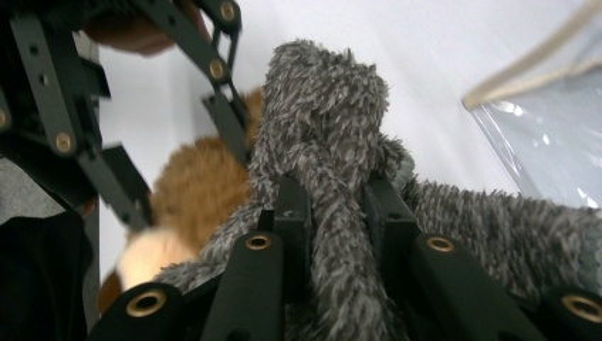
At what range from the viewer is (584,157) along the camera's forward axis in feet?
0.734

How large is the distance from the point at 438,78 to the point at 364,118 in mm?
210

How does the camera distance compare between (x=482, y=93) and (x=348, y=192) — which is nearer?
(x=348, y=192)

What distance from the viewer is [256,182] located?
97 millimetres

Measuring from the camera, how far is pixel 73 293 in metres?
0.280

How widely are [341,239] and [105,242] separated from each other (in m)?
0.215

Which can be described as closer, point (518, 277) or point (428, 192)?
point (518, 277)

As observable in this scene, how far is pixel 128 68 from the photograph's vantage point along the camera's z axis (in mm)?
302

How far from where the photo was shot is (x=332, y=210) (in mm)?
79

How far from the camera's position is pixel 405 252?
71mm

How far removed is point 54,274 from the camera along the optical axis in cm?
28.8

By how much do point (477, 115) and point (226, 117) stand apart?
8.39 inches

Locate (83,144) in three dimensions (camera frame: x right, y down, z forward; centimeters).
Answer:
(-8.5, -1.0, 12.0)

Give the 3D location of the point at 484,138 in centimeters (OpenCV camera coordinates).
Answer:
(14.2, -2.5, 23.7)

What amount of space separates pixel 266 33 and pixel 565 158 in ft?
0.908

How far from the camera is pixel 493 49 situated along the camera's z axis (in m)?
0.279

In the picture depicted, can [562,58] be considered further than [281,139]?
Yes

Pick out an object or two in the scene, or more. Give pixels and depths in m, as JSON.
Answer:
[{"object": "grey fuzzy garment", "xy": [327, 142], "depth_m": 0.096}]
